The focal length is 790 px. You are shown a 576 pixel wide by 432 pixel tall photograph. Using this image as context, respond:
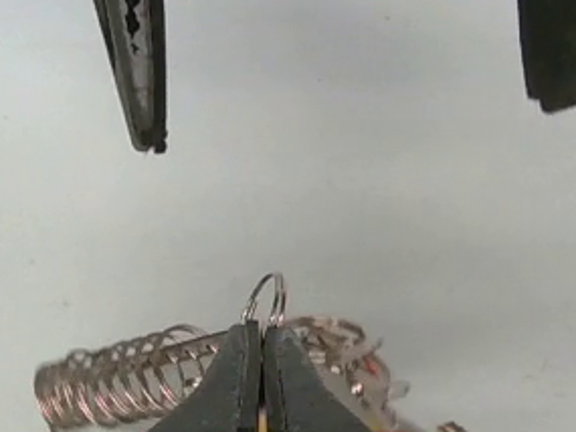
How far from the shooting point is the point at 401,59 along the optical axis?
0.398 m

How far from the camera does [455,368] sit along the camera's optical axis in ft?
1.068

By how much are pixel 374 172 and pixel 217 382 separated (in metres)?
0.263

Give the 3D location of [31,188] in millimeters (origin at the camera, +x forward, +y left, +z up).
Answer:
(336, 110, 12)

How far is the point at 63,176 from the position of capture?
1.117 ft

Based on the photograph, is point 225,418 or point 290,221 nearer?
point 225,418

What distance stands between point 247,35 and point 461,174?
0.124 meters

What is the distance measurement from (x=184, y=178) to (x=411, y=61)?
13.2 cm

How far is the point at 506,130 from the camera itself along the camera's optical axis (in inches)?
15.22

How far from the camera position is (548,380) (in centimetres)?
32.9

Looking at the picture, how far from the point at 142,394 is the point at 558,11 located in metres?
0.215

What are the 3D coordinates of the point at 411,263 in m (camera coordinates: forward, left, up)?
(0.345, -0.053, -0.021)

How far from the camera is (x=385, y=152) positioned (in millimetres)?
370

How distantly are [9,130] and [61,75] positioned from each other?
3.7 centimetres

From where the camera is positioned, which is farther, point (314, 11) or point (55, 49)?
point (314, 11)

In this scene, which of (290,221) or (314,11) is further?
(314,11)

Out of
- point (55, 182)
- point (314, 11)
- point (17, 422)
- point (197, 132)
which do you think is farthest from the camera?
point (314, 11)

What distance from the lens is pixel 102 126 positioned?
0.355 meters

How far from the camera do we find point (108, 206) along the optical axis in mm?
337

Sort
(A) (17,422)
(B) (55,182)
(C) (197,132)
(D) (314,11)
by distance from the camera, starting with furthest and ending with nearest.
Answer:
(D) (314,11)
(C) (197,132)
(B) (55,182)
(A) (17,422)

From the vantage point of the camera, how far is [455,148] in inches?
14.85

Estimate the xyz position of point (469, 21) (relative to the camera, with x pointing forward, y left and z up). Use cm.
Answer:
(41.6, -9.4, 10.1)

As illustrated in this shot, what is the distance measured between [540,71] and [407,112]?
0.249 meters
